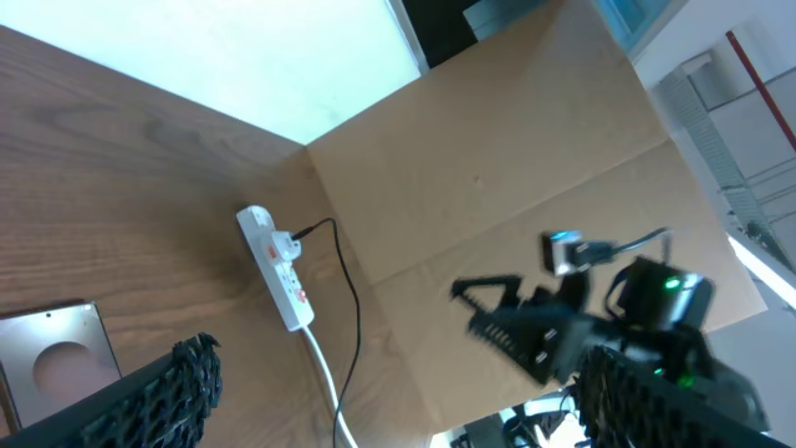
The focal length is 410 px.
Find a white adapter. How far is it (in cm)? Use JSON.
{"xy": [275, 248], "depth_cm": 60.8}
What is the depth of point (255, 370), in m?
0.519
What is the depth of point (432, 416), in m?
1.016
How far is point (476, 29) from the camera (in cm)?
105.4
